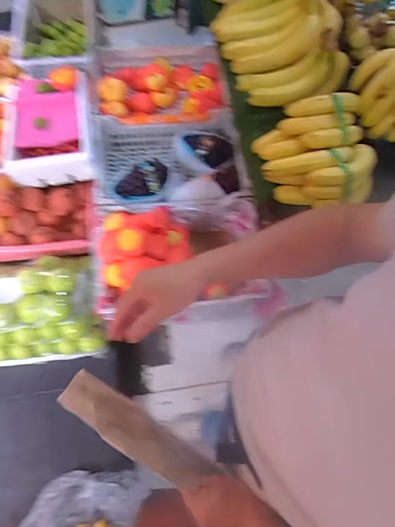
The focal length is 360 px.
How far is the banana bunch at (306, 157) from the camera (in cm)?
76.1
